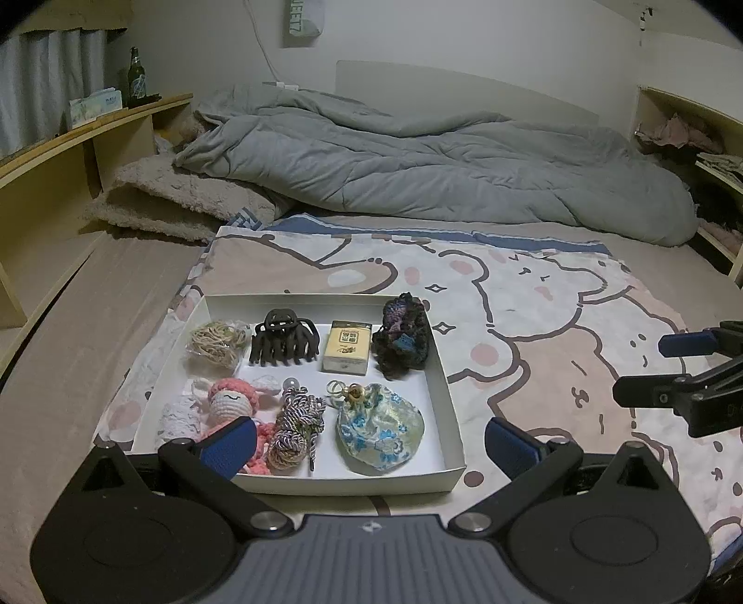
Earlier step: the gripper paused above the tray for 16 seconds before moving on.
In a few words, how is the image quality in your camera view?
Fairly clear and evenly lit
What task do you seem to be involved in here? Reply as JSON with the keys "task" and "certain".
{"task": "picking up or sorting small items in a tray", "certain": false}
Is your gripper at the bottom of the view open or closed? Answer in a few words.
Open, with the fingers apart
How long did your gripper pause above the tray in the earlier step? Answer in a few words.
16 seconds
